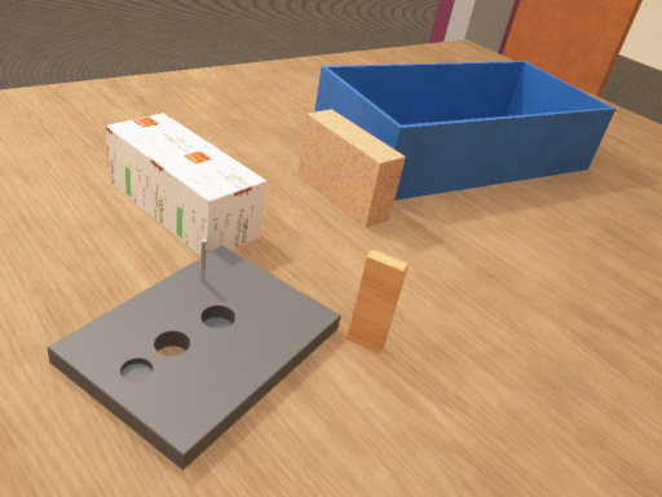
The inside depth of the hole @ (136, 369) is 0.005 meters.
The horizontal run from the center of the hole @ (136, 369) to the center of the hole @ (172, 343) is 0.031 meters.
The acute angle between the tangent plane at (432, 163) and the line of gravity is 0 degrees.
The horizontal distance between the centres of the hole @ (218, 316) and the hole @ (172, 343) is 0.041 meters.
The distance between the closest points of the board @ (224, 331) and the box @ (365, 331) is 0.010 meters.
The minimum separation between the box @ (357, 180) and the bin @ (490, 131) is 0.017 meters.
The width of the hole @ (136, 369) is 0.020 meters.
